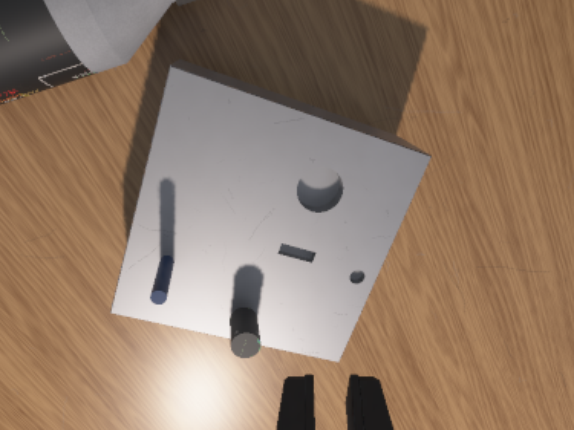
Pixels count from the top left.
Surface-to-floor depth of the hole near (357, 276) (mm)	5
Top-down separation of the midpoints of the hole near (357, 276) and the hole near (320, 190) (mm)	51
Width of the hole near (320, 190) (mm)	22
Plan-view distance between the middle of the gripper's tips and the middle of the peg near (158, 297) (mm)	57
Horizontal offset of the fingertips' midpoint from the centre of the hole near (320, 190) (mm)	26
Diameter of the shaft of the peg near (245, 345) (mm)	14
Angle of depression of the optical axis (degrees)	69
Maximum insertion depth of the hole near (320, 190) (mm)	9
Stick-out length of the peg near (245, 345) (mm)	24
